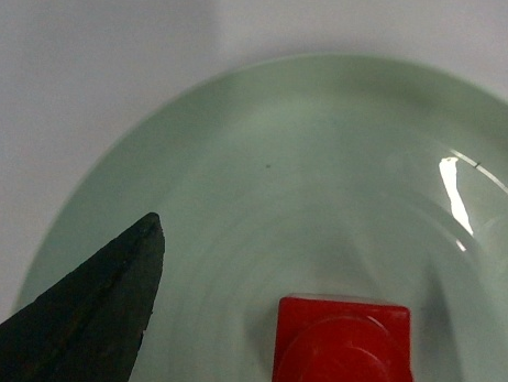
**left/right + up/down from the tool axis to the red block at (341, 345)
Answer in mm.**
To aim the arm at the red block at (341, 345), jog it 1mm to the left and 19mm down.

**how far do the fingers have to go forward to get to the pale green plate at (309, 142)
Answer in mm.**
Along the tool axis, the pale green plate at (309, 142) sits beyond the tool tip by 52mm.

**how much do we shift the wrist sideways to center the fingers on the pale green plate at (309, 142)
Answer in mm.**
With respect to the gripper tips, the lateral displacement of the pale green plate at (309, 142) is 9mm to the left.

